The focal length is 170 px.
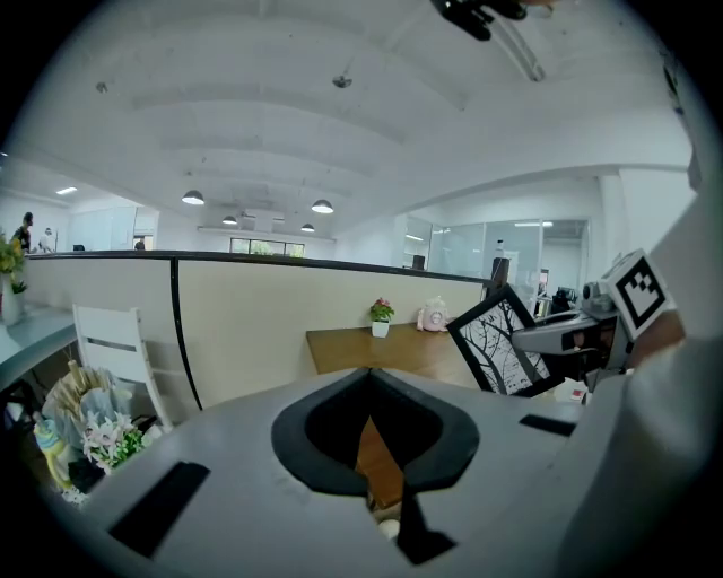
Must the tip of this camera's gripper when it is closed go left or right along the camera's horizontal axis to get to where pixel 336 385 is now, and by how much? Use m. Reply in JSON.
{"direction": "left", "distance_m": 0.024}

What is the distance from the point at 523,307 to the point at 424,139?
369.3 centimetres

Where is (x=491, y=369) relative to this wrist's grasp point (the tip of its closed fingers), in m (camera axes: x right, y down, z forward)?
(0.162, 0.059, 0.074)

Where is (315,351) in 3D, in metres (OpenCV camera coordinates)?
(-0.157, 0.207, 0.507)

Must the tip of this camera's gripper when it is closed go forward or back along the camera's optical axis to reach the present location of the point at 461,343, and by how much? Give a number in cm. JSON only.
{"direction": "forward", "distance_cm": 10.9}

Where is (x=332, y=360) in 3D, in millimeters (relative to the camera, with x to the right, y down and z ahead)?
(-96, 218, 470)

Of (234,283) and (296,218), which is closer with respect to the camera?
(234,283)

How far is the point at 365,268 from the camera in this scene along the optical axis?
29.09 inches

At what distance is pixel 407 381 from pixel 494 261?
2089 millimetres

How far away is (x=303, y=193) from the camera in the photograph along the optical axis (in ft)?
14.786

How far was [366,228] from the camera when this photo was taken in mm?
4384

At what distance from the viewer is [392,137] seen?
8.796ft

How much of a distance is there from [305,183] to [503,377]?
209.94 inches

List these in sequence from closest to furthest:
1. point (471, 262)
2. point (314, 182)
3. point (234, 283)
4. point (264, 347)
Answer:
point (234, 283) < point (264, 347) < point (471, 262) < point (314, 182)

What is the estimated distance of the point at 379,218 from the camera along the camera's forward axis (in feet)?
13.005

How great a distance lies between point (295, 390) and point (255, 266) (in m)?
0.591

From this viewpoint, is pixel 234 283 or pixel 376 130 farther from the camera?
pixel 376 130

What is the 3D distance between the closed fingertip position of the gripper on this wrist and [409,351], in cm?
51.4

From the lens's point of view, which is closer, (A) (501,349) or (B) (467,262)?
(A) (501,349)

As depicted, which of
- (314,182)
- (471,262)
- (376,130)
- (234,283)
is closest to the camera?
(234,283)

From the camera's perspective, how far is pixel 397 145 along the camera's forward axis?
2880mm

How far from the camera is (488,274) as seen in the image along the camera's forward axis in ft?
10.701

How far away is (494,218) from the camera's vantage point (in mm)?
3097

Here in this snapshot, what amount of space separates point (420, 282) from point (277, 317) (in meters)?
0.707

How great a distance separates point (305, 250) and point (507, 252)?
18.040 feet

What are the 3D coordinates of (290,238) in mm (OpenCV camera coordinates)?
(-2480, -1594, 5286)

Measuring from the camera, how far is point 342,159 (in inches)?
134.28
